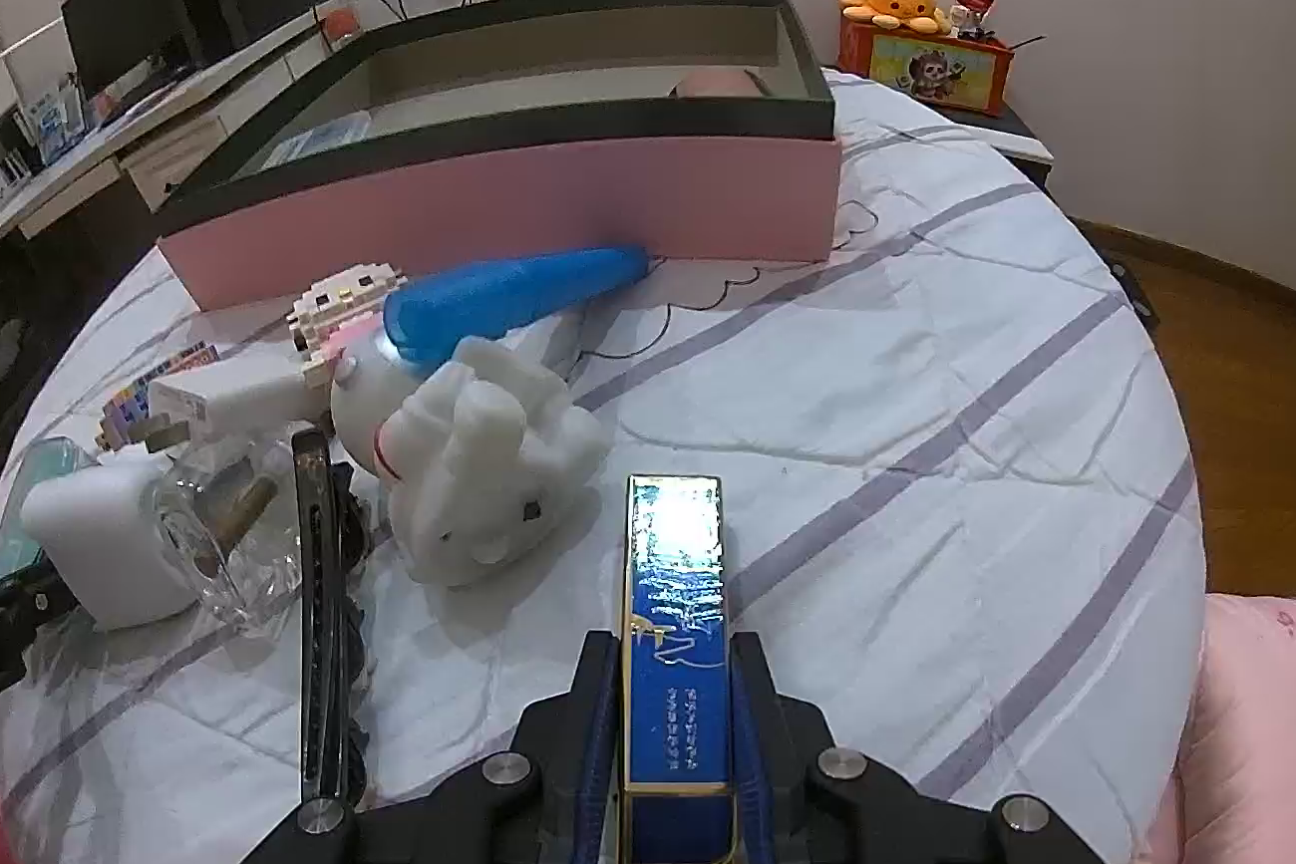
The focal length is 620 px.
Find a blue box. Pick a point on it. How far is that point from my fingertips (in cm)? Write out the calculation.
Where the fingertips would meet: pixel (672, 668), depth ≈ 12.9 cm
Blue box: pixel (676, 794), depth ≈ 9.3 cm
Ahead = object depth - fingertip depth = 9.3 - 12.9 = -3.6 cm
Right of the fingertips ≈ 0.0 cm
Down from the fingertips ≈ 1.2 cm
Distance = √(ahead² + right² + down²) = √((-3.6)² + 0.0² + 1.2²) = 3.8 cm
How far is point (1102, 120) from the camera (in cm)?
102.0
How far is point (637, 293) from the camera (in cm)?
18.8
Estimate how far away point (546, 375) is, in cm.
13.0
